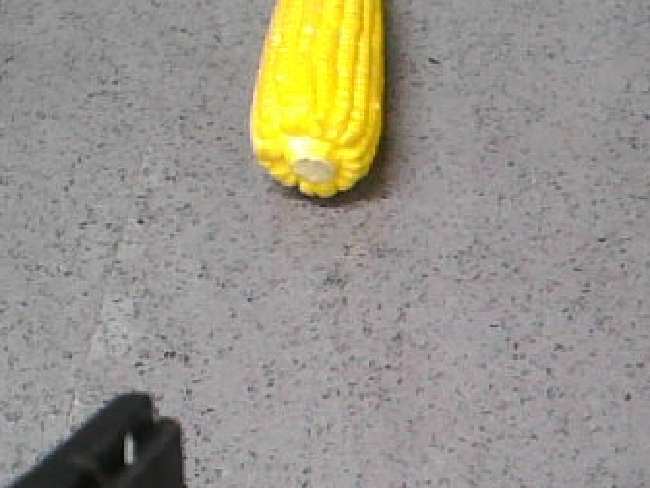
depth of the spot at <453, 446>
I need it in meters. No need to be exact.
Around 0.31 meters.
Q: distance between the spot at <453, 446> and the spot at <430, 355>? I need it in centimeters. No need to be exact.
Around 4 centimeters.
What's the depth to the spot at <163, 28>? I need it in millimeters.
Around 468 millimeters.
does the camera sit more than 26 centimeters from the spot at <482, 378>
Yes.
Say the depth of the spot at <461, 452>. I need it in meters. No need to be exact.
Around 0.31 meters.
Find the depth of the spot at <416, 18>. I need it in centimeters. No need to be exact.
Around 46 centimeters.
